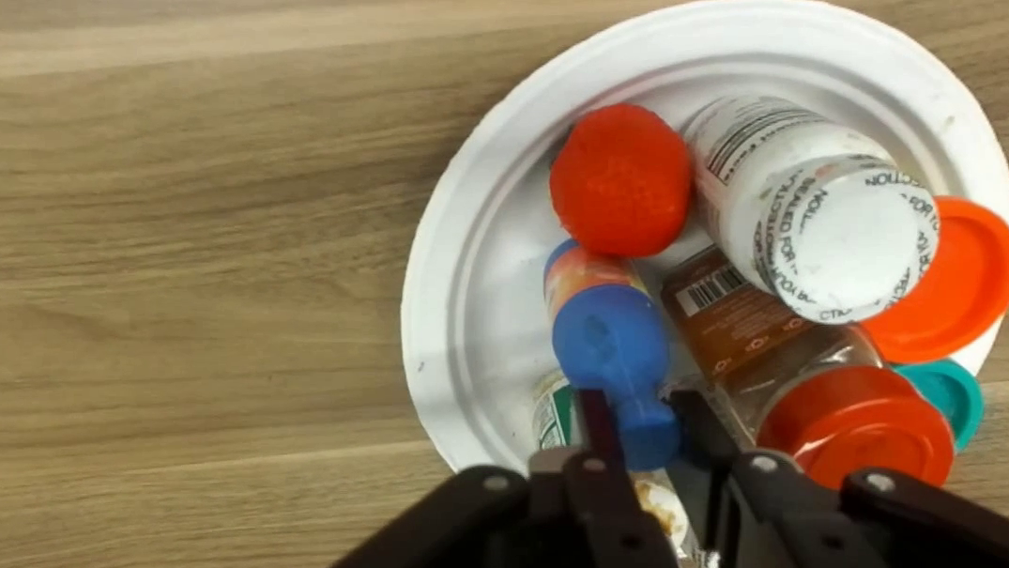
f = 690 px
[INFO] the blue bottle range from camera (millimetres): 181
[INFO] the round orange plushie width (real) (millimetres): 42
